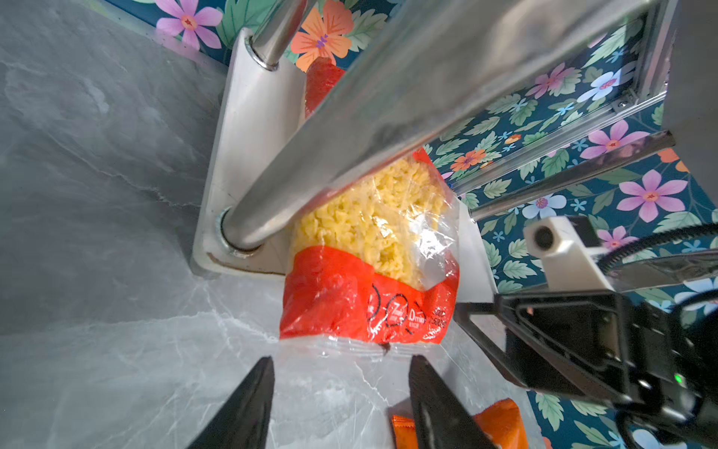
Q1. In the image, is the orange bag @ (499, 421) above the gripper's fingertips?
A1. No.

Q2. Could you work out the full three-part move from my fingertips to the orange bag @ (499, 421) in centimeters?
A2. 18.3 cm to the right, then 24.2 cm down, then 10.5 cm forward.

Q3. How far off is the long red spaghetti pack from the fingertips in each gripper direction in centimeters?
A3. 1.4 cm to the right, then 0.2 cm up, then 4.6 cm forward.

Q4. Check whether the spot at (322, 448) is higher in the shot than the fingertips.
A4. No.

